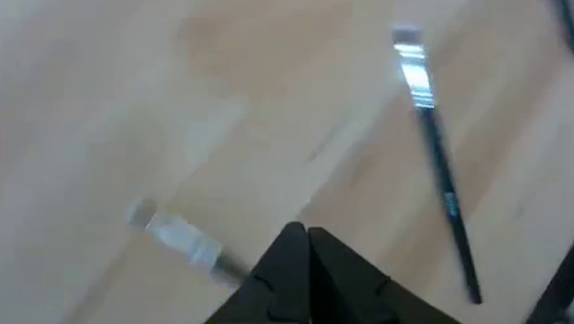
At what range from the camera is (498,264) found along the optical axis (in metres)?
0.222

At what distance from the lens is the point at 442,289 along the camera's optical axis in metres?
0.208

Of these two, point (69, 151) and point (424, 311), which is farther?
point (69, 151)

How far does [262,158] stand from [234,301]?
0.113 m

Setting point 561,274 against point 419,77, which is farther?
point 561,274

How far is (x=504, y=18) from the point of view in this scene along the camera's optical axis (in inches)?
8.89

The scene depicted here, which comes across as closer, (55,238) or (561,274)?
(55,238)

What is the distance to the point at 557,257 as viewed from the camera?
0.237 meters

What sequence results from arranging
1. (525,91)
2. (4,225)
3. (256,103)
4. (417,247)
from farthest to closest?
(525,91) > (417,247) > (256,103) > (4,225)

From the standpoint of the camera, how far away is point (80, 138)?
151mm

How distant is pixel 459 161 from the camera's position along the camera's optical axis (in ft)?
0.700

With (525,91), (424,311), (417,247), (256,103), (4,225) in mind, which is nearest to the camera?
(424,311)

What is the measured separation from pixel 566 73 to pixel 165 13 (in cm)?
22.3

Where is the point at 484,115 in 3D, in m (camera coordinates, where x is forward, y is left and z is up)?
(0.220, -0.103, 0.024)

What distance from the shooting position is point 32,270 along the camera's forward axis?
0.472ft

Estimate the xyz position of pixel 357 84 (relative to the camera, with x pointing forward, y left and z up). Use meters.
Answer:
(0.193, -0.032, 0.036)

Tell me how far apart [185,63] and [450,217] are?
14.7 cm

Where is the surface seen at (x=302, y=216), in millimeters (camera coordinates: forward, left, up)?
(182, -7, -24)

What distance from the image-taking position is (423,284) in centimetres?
20.4

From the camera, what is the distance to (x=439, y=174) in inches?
8.22

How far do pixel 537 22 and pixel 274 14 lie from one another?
0.155 m

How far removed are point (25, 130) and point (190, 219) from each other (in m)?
0.068

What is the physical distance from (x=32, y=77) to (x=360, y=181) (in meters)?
0.139
